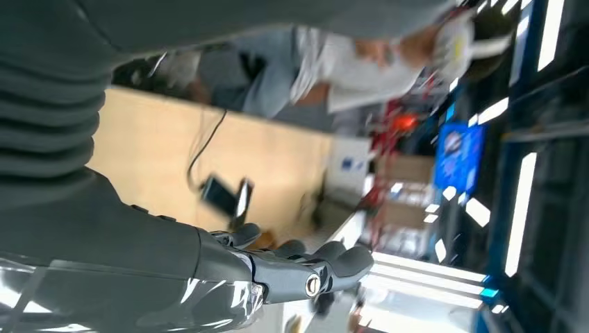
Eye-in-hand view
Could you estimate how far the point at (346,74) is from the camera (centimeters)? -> 109.0 centimeters
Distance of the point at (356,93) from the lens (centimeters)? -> 111.1 centimeters
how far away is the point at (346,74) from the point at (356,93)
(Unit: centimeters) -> 7.9 centimeters
